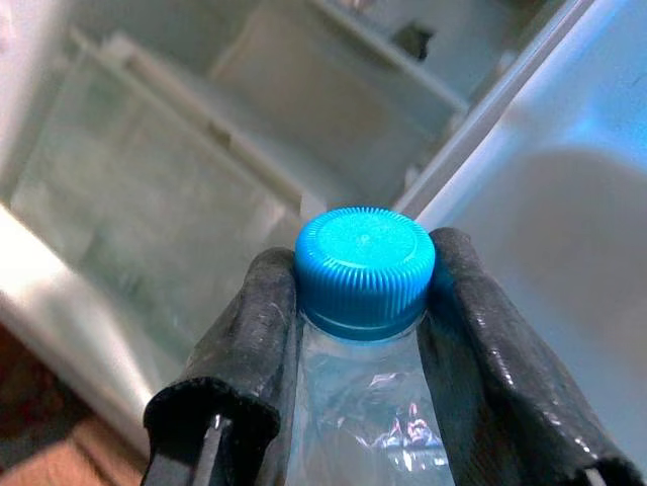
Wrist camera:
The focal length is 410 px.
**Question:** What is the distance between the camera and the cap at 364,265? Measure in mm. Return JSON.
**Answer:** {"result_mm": 78}

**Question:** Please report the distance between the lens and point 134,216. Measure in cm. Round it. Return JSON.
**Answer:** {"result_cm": 45}

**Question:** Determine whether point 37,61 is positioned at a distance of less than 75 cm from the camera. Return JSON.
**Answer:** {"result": true}

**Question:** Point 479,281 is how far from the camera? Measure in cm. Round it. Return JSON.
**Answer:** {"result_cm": 7}

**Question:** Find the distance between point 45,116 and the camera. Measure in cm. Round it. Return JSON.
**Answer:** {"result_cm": 45}

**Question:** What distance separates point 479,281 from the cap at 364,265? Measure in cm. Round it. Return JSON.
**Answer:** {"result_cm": 2}

